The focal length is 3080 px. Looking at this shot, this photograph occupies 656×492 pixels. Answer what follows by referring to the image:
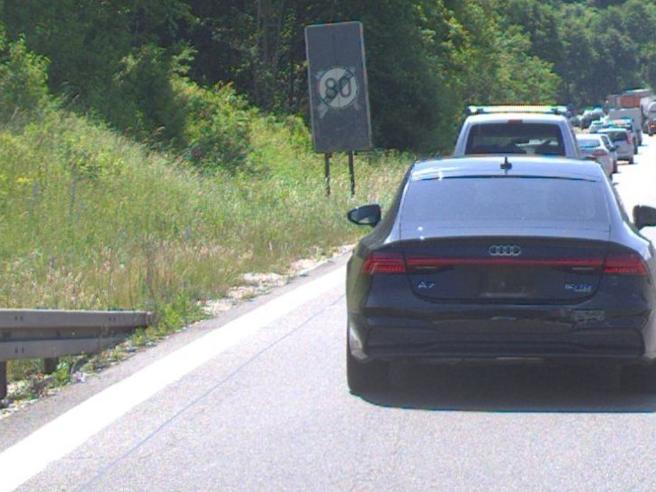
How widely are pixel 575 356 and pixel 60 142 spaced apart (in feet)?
98.3

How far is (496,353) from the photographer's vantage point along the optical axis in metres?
17.2

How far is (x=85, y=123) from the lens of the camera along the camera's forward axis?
48655 mm

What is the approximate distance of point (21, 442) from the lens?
1549 centimetres

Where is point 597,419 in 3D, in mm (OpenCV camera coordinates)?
(1466, 937, 16730)

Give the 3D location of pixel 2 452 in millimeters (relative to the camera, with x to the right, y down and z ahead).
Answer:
(-1585, 1002, 15107)

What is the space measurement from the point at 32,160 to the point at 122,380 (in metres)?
25.2

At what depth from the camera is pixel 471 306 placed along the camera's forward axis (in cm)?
1711

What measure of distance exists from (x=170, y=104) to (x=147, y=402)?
4216 centimetres

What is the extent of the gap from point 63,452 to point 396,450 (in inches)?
63.7

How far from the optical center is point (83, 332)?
68.2 ft

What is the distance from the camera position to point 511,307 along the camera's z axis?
56.7ft

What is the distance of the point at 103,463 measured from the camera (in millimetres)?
14531

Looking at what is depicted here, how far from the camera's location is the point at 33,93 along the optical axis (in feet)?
162

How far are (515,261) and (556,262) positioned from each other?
9.0 inches

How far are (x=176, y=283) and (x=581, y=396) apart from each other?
36.8 feet

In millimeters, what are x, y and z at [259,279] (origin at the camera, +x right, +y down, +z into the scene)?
(-712, 342, 32081)

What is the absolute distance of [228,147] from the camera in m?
60.9
